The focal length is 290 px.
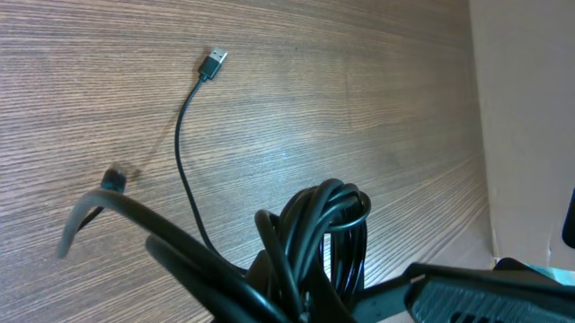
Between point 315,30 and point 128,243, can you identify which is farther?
point 315,30

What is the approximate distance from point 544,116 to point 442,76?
0.810ft

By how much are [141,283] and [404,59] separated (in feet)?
1.561

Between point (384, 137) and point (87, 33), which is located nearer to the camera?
point (87, 33)

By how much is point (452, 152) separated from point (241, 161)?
0.481 meters

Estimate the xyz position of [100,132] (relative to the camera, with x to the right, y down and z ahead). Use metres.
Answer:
(-0.139, -0.022, 0.214)

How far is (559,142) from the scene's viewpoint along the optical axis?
592 mm

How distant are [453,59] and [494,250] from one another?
1.599 feet

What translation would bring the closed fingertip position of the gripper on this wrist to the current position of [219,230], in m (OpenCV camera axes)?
(-0.063, 0.030, 0.177)

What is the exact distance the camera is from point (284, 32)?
32.3cm

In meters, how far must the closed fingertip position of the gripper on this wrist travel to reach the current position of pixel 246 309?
0.038

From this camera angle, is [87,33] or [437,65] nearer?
[87,33]

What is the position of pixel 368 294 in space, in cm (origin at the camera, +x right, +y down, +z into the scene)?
(3.5, 5.7, 12.4)

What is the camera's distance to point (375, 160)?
16.67 inches

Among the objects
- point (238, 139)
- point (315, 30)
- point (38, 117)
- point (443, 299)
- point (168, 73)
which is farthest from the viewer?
point (315, 30)

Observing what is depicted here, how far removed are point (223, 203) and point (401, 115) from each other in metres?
0.331

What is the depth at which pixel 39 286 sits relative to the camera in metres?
0.192

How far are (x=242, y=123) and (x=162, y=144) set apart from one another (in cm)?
7.9

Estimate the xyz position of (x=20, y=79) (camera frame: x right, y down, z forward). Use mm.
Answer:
(-174, -54, 188)

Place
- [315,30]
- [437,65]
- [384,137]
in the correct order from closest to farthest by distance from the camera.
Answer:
[315,30] < [384,137] < [437,65]

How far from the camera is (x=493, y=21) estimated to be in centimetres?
62.9

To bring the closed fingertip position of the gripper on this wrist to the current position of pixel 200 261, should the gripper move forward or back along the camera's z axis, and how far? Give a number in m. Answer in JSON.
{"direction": "back", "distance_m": 0.035}

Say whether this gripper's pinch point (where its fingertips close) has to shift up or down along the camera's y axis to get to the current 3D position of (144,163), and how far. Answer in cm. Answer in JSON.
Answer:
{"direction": "up", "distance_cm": 3.3}

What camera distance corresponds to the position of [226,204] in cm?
27.7

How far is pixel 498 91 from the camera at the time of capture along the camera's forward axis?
2.136ft

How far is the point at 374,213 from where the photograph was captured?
41.8cm

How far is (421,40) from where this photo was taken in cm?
51.4
